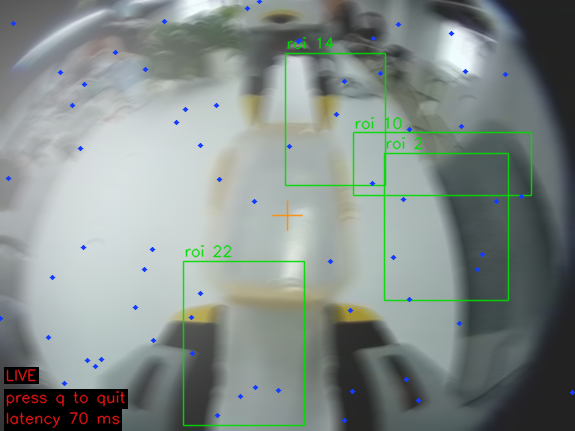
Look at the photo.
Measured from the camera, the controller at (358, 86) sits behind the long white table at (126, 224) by 13.4cm.
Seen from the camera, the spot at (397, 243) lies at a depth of 20.3cm.
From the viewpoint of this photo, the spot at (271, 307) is 17.4cm away.
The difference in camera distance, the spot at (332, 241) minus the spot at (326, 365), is 6.2cm.
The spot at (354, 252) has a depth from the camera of 20.0cm.
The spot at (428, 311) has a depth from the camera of 15.7cm.
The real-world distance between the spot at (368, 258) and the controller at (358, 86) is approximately 41.2cm.
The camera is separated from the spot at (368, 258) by 19.7cm.
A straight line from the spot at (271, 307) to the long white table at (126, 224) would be 25.6cm long.
